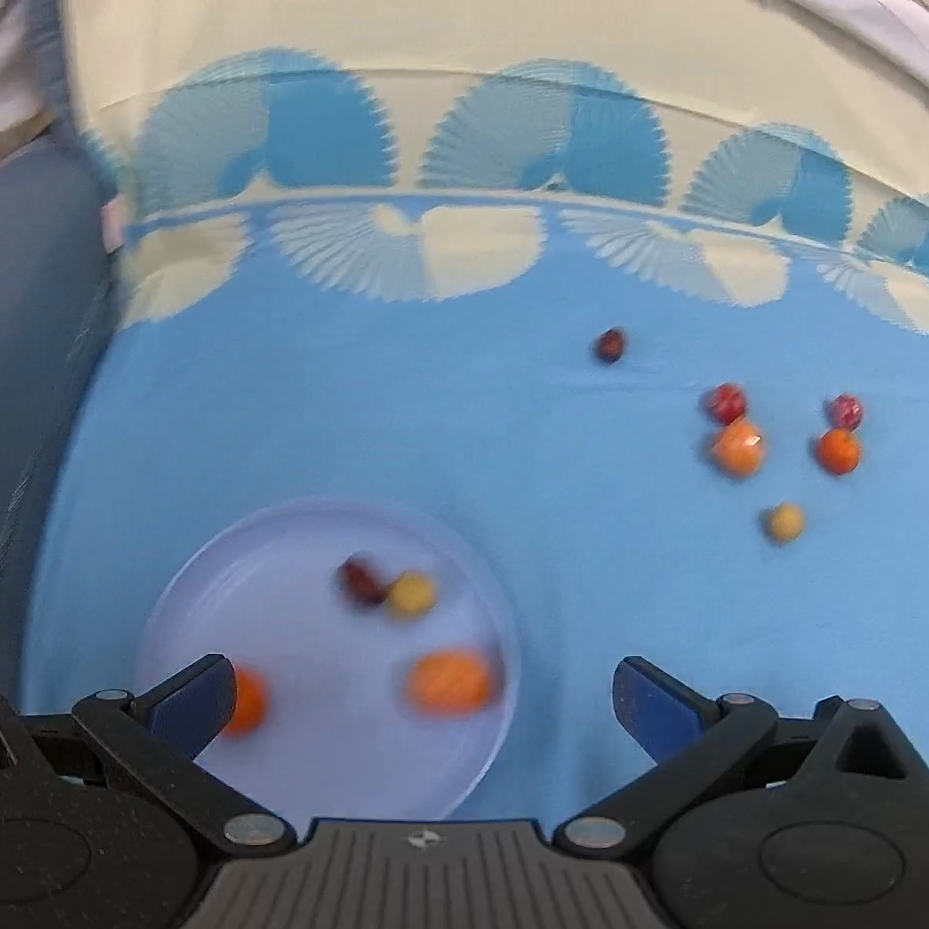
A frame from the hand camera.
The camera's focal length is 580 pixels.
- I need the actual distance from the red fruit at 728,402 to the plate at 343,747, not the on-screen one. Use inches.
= 14.1
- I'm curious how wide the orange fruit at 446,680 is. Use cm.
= 4.3
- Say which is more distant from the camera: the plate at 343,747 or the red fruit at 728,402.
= red fruit
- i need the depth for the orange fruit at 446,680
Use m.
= 0.276
